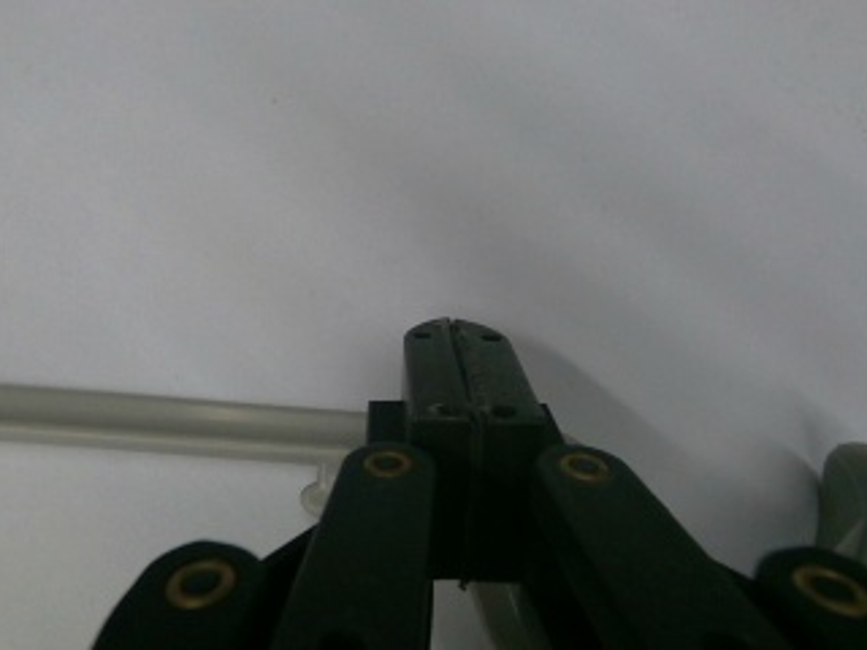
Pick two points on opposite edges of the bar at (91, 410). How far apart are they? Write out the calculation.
Real span ≈ 1.1 cm
Opposite edges: (89, 444), (93, 390)
Apparent span = √((93 − 89)² + (444 − 390)²) = 54 px
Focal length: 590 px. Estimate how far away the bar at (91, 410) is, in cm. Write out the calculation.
Distance from the camera = focal length × real span ÷ apparent span = 590 × 1.1 ÷ 54 = 12.0 cm
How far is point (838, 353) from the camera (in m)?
0.119
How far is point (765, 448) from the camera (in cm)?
11.5
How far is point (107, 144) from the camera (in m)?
0.129
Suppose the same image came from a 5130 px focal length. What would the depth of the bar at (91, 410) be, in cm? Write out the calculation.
Distance from the camera = focal length × real span ÷ apparent span = 5130 × 1.1 ÷ 54 = 104.5 cm
